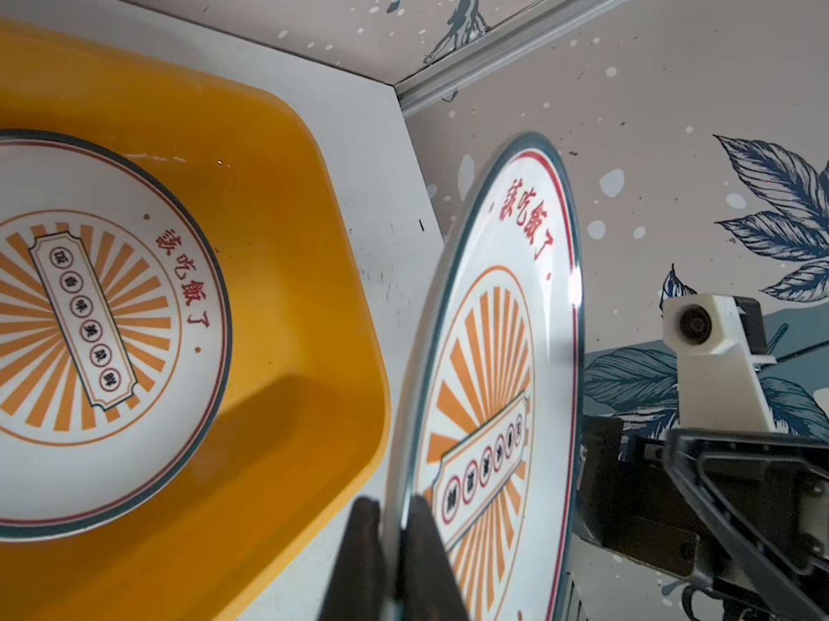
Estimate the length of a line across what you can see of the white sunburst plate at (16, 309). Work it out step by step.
Real size ≈ 17.0 cm
Opposite edges: (3, 539), (28, 132)
Size in the image = sqrt((28 - 3)^2 + (539 - 132)^2) = 408 px
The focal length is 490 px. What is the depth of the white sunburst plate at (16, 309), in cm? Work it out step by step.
Depth = focal length * real size / size in the image = 490 * 17.0 / 408 = 20.4 cm
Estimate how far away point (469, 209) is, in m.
0.11
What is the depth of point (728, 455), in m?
0.20
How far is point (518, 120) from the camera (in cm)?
69.9
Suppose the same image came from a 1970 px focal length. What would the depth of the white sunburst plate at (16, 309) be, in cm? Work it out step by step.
Depth = focal length * real size / size in the image = 1970 * 17.0 / 408 = 82.1 cm
